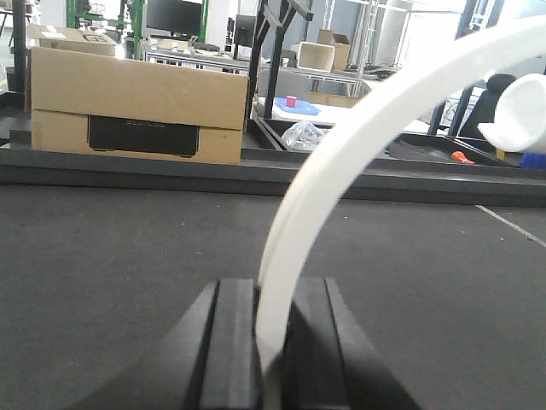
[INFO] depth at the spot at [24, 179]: 38 inches
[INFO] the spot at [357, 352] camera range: 3 inches
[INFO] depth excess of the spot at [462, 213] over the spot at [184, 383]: 46 inches
